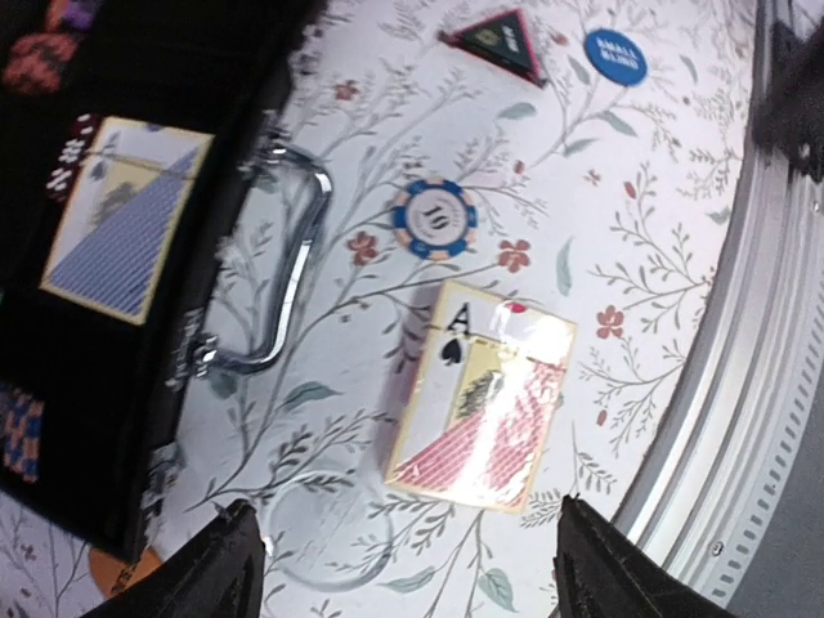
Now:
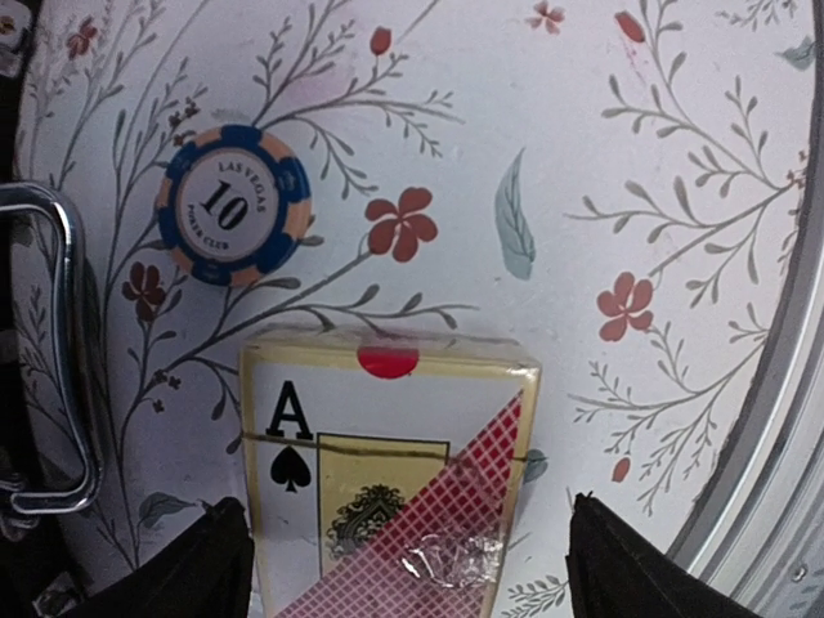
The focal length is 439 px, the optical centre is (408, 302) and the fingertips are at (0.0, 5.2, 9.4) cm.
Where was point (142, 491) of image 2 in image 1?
[297, 379]
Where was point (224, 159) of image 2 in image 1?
[441, 194]
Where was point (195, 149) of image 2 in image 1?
[425, 184]
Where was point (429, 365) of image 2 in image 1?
[532, 311]
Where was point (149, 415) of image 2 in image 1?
[335, 323]
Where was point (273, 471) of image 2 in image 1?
[442, 351]
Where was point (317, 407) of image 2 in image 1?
[477, 319]
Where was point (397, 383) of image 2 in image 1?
[519, 316]
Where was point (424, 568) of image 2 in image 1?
[505, 434]
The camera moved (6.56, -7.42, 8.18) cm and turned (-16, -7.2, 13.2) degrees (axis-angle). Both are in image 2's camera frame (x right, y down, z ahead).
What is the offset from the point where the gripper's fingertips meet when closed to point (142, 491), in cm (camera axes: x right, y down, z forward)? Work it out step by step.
In image 1: (297, 379)
Lens distortion: too large to triangulate
Depth by eye ≈ 11.7 cm
Right of the camera ≈ -8.7 cm
Down from the camera ≈ 6.2 cm
From the fingertips = (right, down, depth) − fingertips = (-8.7, 6.2, 11.7) − (0.0, 5.2, 9.4) = (-8.7, 1.0, 2.3) cm
Is that point where the fingertips would close? no
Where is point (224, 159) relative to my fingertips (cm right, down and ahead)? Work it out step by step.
In image 1: (441, 194)
Lens distortion: too large to triangulate
Depth by eye ≈ 9.6 cm
Right of the camera ≈ -4.4 cm
Down from the camera ≈ -3.5 cm
From the fingertips = (right, down, depth) − fingertips = (-4.4, -3.5, 9.6) − (0.0, 5.2, 9.4) = (-4.4, -8.7, 0.2) cm
Is that point where the fingertips would close? no
